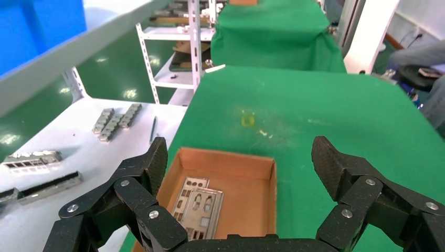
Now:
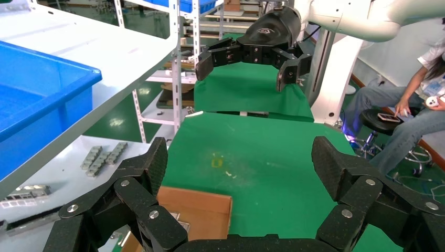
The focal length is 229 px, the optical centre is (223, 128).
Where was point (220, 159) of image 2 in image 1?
[251, 116]
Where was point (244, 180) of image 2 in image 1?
[283, 140]
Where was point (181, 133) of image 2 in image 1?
[201, 90]
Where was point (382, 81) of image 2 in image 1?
[420, 34]
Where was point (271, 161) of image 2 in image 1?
[313, 118]
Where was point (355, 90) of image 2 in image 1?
[385, 48]
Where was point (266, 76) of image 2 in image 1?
[292, 26]
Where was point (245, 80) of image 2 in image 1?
[268, 32]
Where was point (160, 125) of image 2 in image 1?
[175, 89]
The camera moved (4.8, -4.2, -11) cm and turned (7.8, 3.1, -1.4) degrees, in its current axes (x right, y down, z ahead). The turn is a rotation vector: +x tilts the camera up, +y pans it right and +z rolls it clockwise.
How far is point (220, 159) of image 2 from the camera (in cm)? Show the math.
In image 1: (251, 116)
Lens distortion: small
With the camera's turn undone = (251, 116) rotated by (-7.8, -3.1, 1.4) degrees = (238, 148)
Parallax in x = 238 - 220 = 18 px
Pixels from centre = 238 - 223 = 15 px
Depth = (focal length * move right - pixels from centre * move ahead) / parallax = (229 * 4.8 - 15 * (-11)) / 18 = (1099.2 - (-165)) / 18 = 1264.2 / 18 = 70.2 cm
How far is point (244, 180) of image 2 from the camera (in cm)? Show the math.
In image 1: (283, 140)
Lens distortion: small
With the camera's turn undone = (283, 140) rotated by (-7.8, -3.1, 1.4) degrees = (270, 173)
Parallax in x = 270 - 244 = 26 px
Pixels from centre = 270 - 223 = 47 px
Depth = (focal length * move right - pixels from centre * move ahead) / parallax = (229 * 4.8 - 47 * (-11)) / 26 = (1099.2 - (-517)) / 26 = 1616.2 / 26 = 62.2 cm
